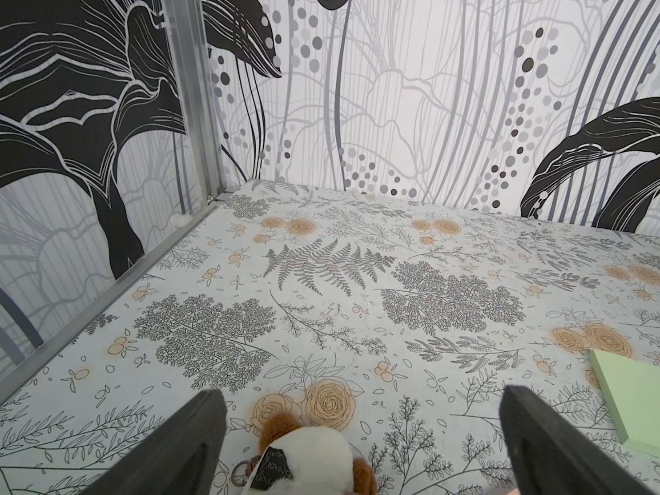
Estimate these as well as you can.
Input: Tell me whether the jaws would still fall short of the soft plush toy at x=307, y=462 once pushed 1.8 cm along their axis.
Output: Yes
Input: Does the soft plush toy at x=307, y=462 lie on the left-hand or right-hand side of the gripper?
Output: left
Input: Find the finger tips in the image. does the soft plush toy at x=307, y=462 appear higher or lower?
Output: Lower
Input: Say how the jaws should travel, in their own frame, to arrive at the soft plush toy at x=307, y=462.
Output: 2.9 cm to the left, 9.4 cm down, 3.1 cm forward
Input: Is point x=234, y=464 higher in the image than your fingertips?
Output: No
